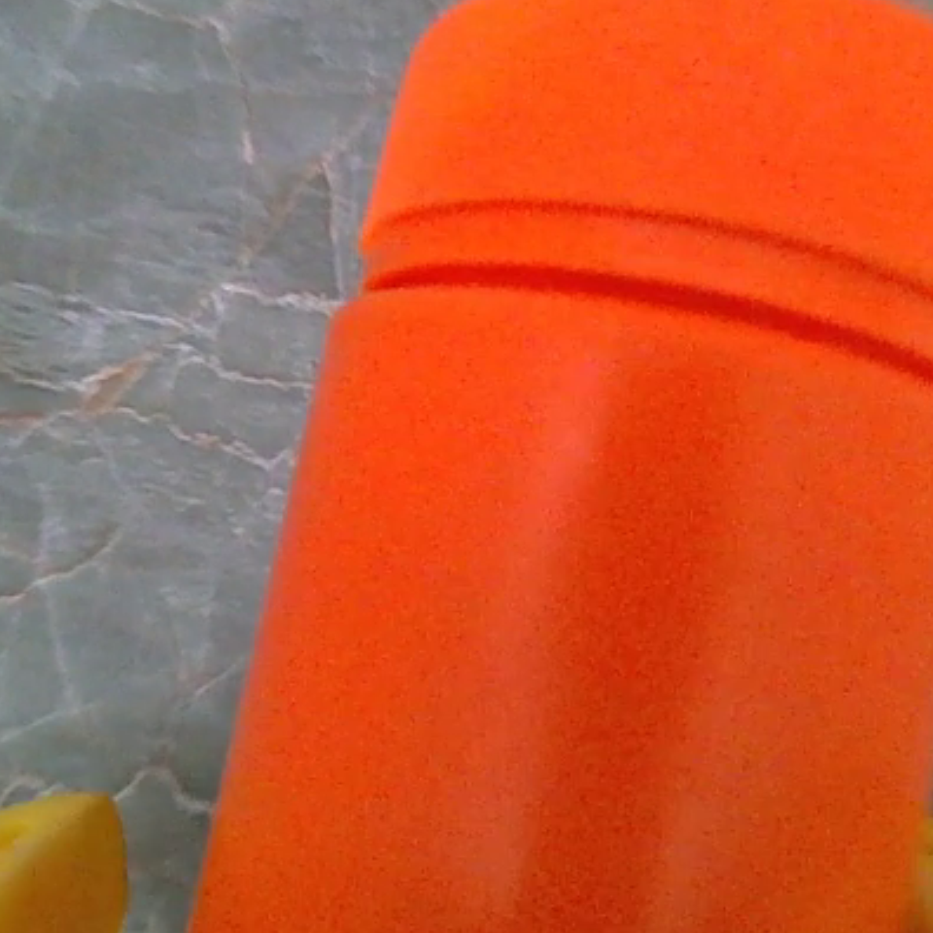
what's the side-to-side gap from the fingers to the orange bottle
(Unit: cm) Answer: Right by 0.8 centimeters.
Wrist camera view: which way, up or down, to aim the gripper at the orange bottle? Answer: Up.
